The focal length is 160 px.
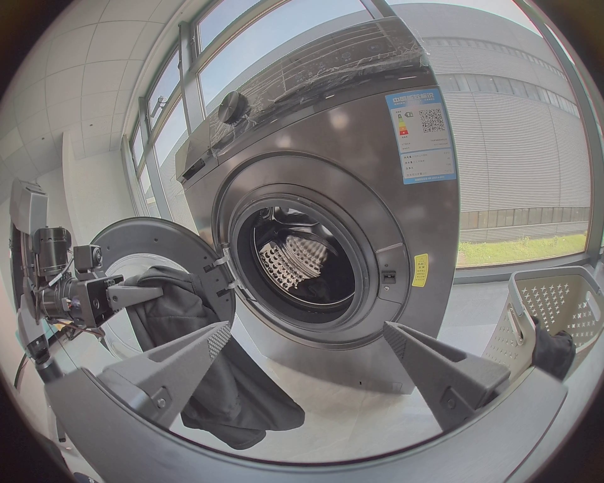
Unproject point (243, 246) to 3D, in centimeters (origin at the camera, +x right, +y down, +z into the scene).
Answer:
(-14.9, 1.3, 39.8)

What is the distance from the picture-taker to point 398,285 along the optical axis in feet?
0.748

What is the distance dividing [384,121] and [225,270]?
461 millimetres

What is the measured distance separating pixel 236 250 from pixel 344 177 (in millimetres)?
302

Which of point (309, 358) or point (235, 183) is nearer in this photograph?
point (235, 183)

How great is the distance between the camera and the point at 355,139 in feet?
0.576

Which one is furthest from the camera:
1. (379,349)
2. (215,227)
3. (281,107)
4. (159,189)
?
(159,189)

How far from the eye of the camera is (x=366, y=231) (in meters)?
0.226

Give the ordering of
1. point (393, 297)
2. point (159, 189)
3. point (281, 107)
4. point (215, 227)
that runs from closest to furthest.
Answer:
point (281, 107) → point (393, 297) → point (215, 227) → point (159, 189)

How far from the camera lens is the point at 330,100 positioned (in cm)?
16.4

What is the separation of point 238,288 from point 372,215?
16.42 inches

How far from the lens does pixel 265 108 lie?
196 millimetres

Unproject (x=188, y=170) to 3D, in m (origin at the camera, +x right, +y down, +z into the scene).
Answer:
(-0.290, -0.178, 0.343)

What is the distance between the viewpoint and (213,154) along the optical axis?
280mm

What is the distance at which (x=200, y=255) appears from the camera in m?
0.362

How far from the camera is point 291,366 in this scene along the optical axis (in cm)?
52.4

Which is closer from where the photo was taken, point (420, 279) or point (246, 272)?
point (420, 279)

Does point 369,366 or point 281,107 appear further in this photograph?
point 369,366

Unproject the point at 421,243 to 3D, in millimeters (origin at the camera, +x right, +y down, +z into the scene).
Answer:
(157, 3, 188)

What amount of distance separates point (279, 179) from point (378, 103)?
6.95 inches

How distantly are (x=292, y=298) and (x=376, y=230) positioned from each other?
0.332 m

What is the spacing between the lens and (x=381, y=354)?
0.298m

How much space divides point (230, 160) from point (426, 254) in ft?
1.178
